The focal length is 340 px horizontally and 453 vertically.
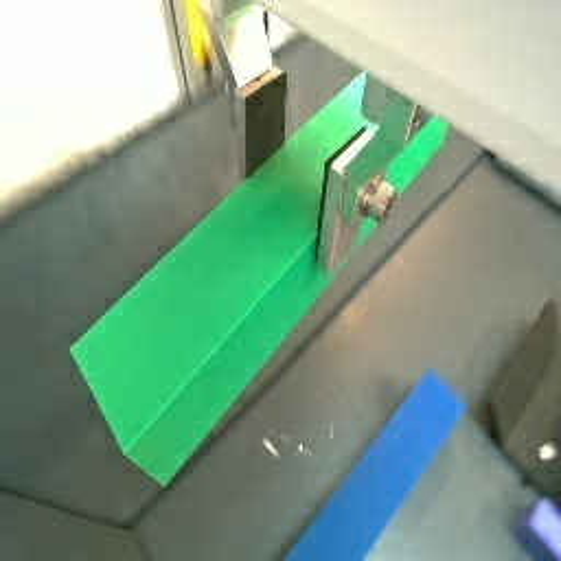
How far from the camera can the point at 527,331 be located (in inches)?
14.20

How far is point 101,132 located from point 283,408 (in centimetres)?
25.3

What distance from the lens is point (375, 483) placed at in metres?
0.263

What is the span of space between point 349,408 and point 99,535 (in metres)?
0.223

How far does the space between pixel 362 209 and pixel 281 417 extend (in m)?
0.234

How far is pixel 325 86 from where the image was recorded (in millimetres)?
361

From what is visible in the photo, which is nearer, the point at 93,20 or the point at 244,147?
the point at 244,147

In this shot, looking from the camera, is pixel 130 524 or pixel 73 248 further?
pixel 130 524

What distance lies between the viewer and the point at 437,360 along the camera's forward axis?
13.74 inches

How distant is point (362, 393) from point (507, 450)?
0.420 ft

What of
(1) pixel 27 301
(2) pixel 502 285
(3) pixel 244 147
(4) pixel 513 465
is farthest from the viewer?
(2) pixel 502 285

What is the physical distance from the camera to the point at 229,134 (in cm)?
31.5

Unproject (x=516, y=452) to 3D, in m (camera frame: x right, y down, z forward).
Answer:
(0.214, 0.113, 0.300)

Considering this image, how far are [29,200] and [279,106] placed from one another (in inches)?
8.26

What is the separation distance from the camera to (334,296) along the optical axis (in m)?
0.368

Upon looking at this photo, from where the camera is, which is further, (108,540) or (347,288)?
(347,288)

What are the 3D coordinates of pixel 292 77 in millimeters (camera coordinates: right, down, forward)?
(19, -156, 346)

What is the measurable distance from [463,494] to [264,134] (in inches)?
11.18

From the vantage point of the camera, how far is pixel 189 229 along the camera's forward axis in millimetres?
299

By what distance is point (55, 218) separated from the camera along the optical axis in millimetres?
256

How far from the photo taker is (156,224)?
28.8 cm

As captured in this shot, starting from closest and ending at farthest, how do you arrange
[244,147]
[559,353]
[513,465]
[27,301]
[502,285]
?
[244,147], [27,301], [513,465], [559,353], [502,285]

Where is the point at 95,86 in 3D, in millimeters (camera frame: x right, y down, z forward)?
(-150, -124, 286)
